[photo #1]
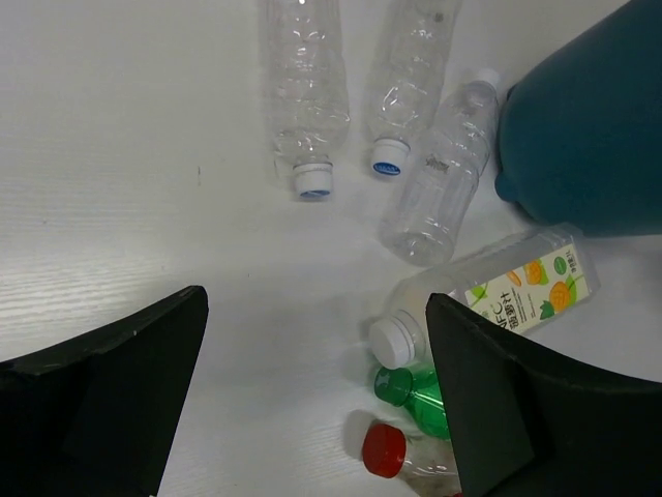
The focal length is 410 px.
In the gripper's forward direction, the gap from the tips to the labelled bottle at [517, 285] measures 11.5 cm.
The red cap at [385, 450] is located 23.0 cm from the end effector's fingertips.
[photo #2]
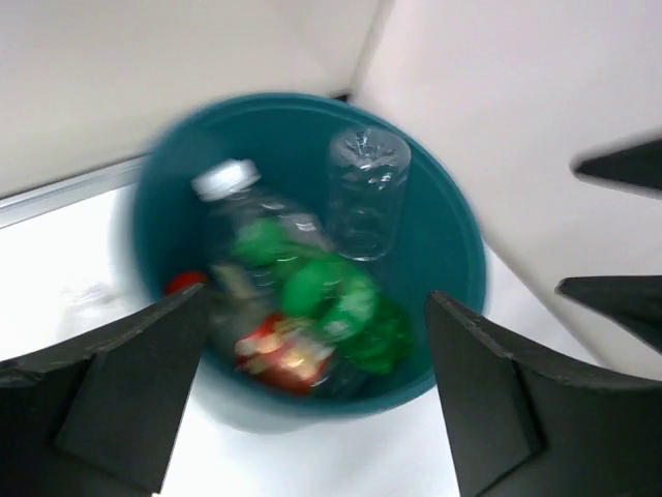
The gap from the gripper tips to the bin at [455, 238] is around 19.6 cm.
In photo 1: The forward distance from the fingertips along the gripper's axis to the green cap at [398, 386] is 4.4 cm.
